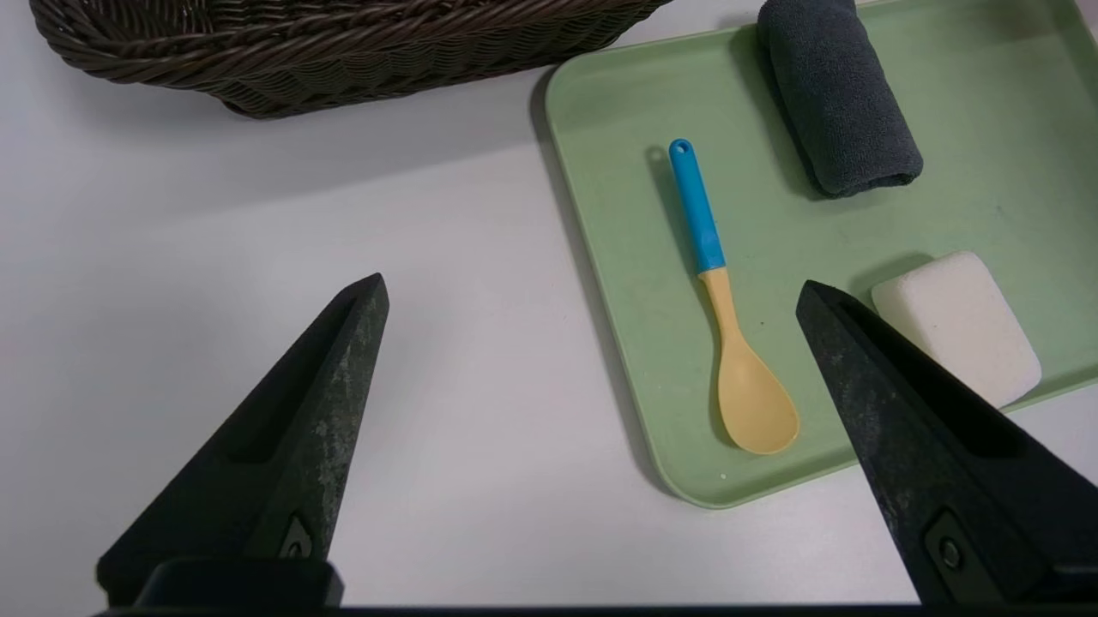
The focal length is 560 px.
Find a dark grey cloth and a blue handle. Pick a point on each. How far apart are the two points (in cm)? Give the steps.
Dark grey cloth: at (852, 131), depth ≈ 30.0 cm
Blue handle: at (684, 161), depth ≈ 31.0 cm
Gap across the image ≈ 9.1 cm
Depth gap = 31.0 − 30.0 = 1.0 cm
Total distance = √(gap across the image² + depth gap²) = √(9.1² + 1.0²) = 9.2 cm
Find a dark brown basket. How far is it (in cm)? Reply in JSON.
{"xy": [287, 56], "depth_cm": 21.7}
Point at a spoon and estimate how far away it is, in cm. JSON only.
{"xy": [760, 418], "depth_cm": 29.6}
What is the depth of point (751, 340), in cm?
31.2
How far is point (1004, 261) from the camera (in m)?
0.340
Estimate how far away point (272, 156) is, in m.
0.308
